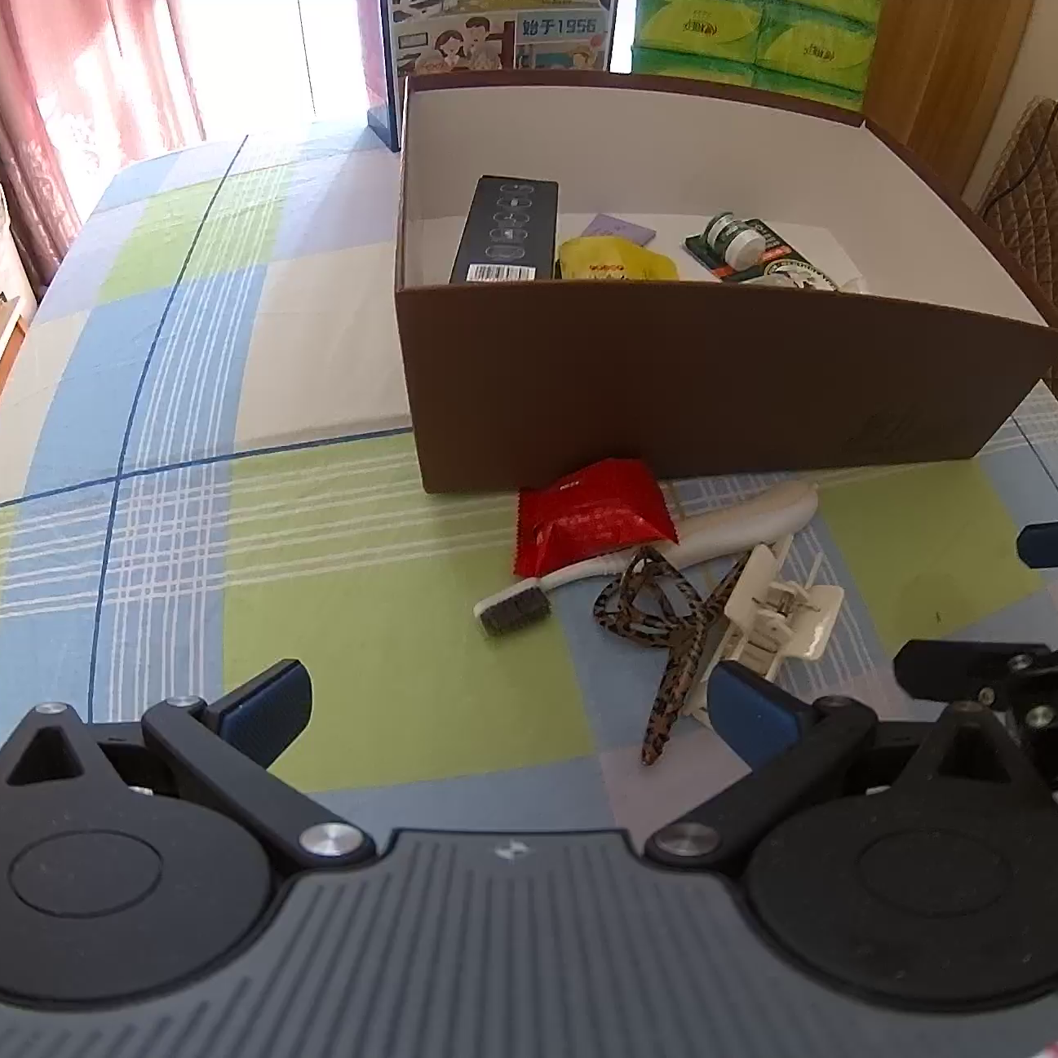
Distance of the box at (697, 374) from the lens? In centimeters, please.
Close to 22.5 centimeters.
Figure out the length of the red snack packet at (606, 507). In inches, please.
Maybe 2.6 inches.
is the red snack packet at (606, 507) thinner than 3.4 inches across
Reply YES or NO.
YES
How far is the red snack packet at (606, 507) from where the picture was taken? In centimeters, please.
That's 24.5 centimeters.
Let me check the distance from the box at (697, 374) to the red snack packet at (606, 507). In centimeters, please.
Approximately 6.5 centimeters.
